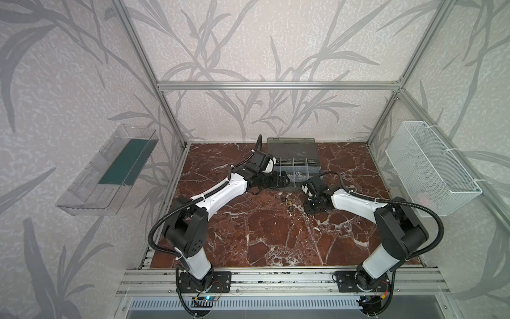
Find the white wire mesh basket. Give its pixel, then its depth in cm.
(443, 190), 61.4 cm
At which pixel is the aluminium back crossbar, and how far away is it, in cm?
(381, 85), 96.9 cm
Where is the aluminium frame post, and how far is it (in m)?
(381, 118), 1.114 m
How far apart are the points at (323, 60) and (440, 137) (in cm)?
56.9
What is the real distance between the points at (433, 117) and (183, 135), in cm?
128.6
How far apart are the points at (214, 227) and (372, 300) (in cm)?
69.7
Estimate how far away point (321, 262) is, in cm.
80.3
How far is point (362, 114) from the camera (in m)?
1.134
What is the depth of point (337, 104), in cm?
107.7
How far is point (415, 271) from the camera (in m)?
0.792
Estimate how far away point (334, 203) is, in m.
0.660
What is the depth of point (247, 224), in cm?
90.4
